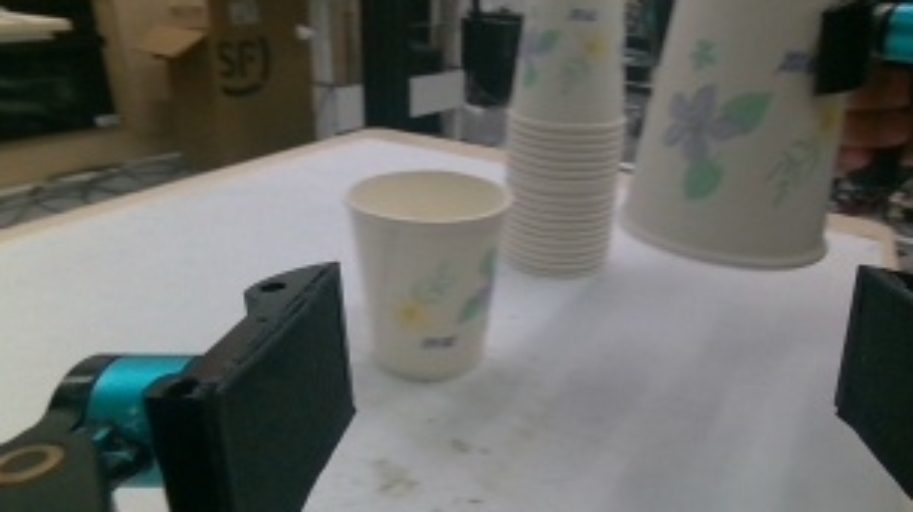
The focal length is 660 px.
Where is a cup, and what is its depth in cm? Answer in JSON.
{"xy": [423, 296], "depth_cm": 27.4}
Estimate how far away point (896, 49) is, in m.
0.175
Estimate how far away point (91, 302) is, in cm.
34.0
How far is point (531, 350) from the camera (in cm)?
32.9
